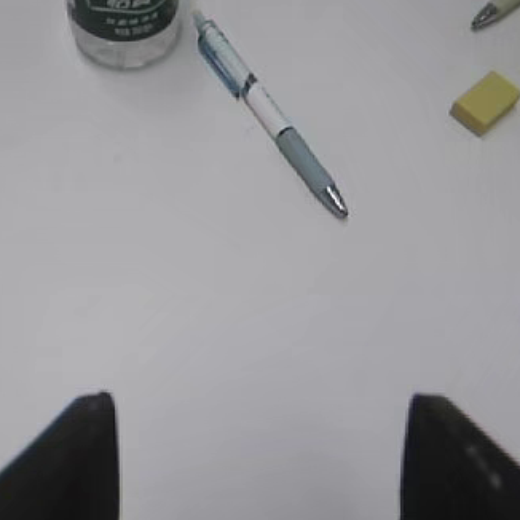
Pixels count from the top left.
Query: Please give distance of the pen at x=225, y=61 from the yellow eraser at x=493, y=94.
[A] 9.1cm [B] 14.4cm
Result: B
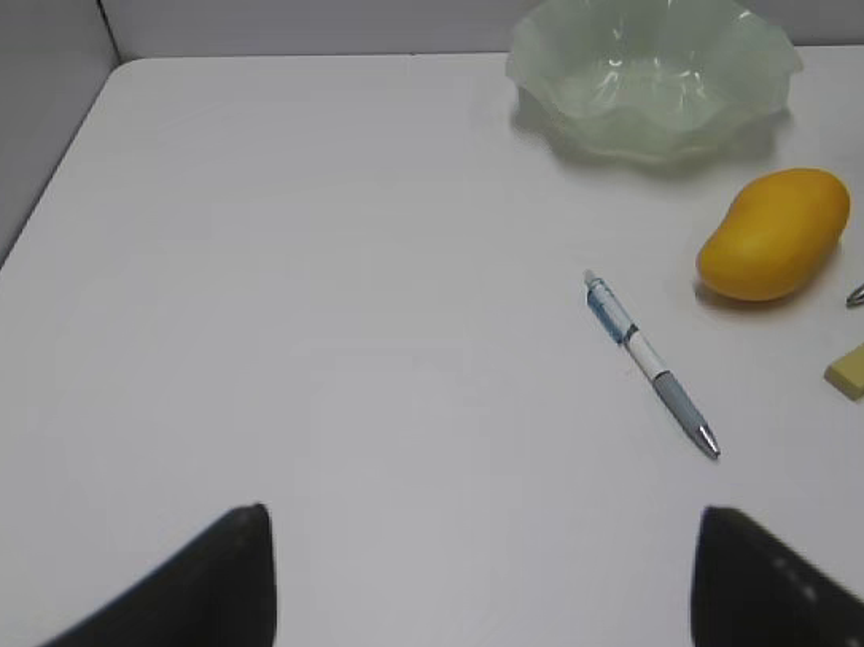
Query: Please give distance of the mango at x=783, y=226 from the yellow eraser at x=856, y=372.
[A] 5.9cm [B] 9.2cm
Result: B
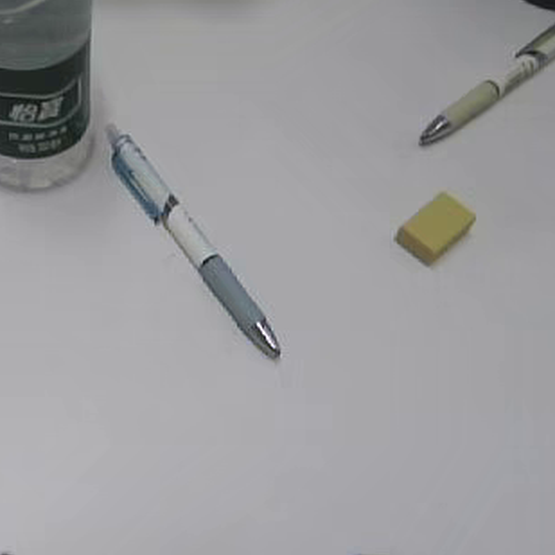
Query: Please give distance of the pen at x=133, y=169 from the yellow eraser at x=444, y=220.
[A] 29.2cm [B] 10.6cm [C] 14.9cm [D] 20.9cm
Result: C
